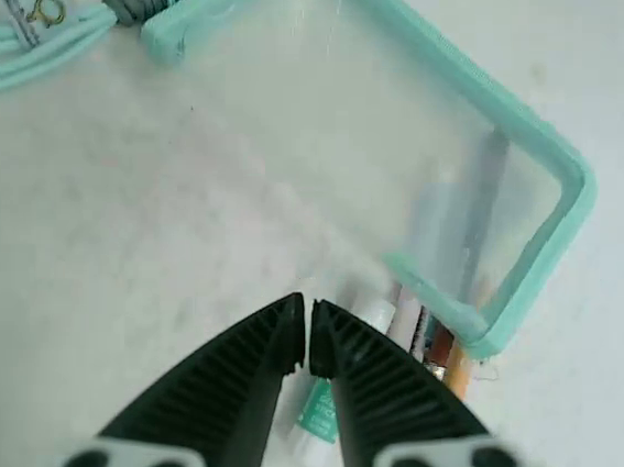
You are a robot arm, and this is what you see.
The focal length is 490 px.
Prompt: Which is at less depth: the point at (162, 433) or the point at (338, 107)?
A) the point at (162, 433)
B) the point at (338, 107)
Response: A

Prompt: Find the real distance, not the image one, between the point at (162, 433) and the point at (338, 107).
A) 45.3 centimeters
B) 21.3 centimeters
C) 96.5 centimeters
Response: B

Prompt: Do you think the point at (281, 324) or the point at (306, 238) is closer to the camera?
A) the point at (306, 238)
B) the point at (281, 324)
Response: B

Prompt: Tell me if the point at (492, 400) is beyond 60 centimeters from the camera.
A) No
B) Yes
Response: A

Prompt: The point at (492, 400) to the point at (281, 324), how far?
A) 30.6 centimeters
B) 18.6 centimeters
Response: B

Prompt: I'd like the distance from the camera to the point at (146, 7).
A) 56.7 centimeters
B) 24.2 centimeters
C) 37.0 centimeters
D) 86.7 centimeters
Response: B

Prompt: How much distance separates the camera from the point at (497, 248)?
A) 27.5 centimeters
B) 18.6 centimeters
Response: A

